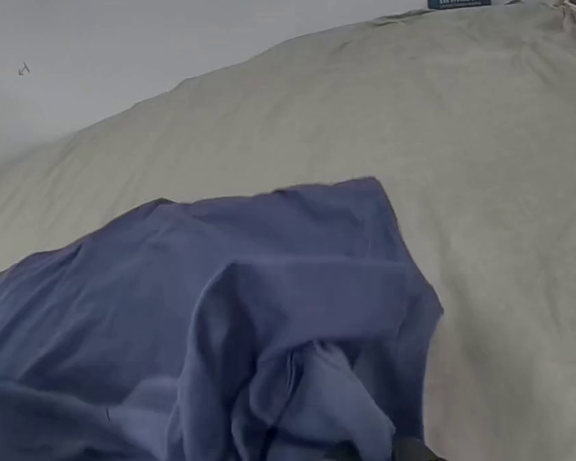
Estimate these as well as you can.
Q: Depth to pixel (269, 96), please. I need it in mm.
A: Looks like 642 millimeters.
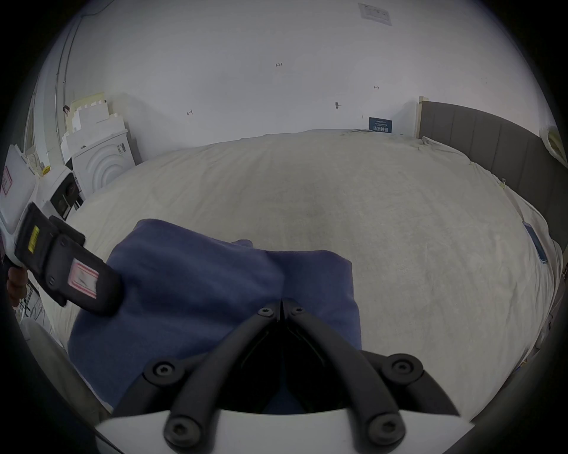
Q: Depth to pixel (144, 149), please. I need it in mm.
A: Looks like 1003 millimeters.
